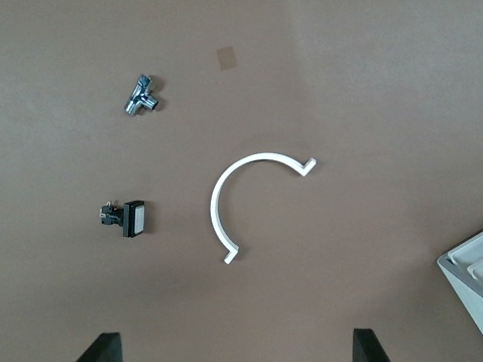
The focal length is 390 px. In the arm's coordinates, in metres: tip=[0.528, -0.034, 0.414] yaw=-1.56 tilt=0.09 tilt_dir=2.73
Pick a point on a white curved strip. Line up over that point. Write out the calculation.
White curved strip: at (262, 156)
Spot straight below the gripper: (267, 186)
Offset right in the picture ≈ -0.006 m
Offset up in the picture ≈ 0.044 m
Picture right, in the arm's axes = (cos(yaw), sin(yaw)) = (cos(-1.56), sin(-1.56)) = (0.011, -1.000)
Picture up, in the arm's axes = (-sin(yaw), cos(yaw)) = (1.000, 0.011)
Move = offset right * picture right + offset up * picture up = -0.006 * (0.011, -1.000) + 0.044 * (1.000, 0.011) = (0.044, 0.006) m
Goal = tip + move = (0.528, -0.034) + (0.044, 0.006) = (0.572, -0.028) m
Length of the move = sqrt(0.044^2 + 0.006^2) = 0.044 m
Lined up before the move (within 0.02 m)? 0.044 >= 0.02, so no
